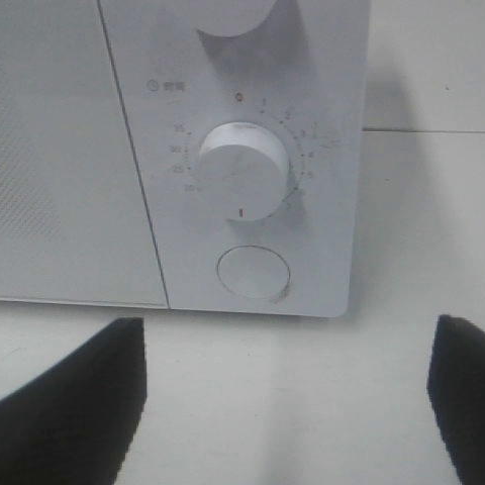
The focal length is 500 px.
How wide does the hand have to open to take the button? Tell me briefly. About 3.6 cm, judging by the image.
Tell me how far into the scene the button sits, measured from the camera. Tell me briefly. Roughly 24.5 cm from the viewpoint.
